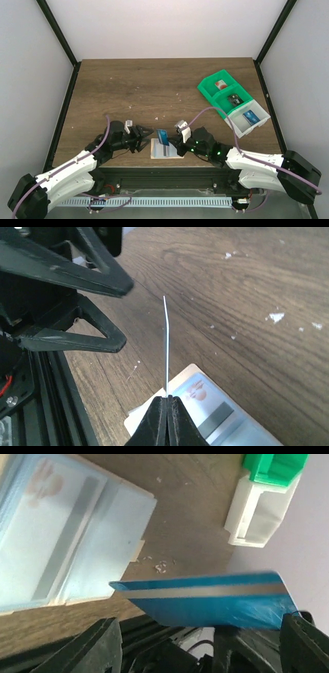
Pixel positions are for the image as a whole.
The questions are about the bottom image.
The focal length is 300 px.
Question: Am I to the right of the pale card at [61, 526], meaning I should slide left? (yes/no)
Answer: Yes.

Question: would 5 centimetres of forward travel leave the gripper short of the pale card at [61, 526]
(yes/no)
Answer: Yes.

